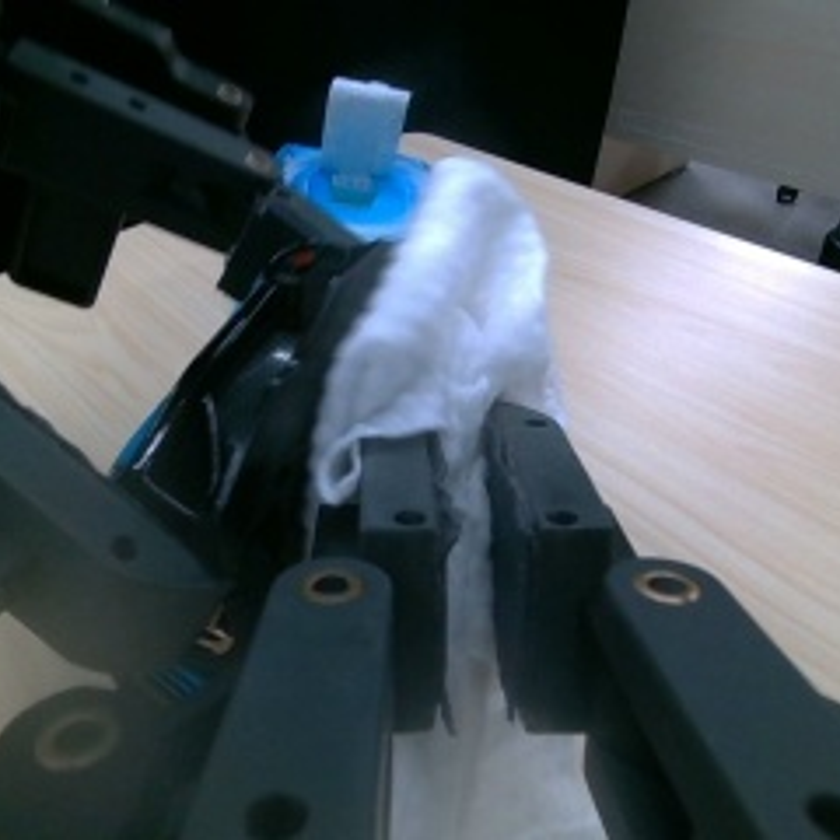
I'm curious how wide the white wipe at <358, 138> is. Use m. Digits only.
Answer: 0.036
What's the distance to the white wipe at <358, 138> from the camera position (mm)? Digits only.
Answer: 370
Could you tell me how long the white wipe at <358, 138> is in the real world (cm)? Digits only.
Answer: 5.8
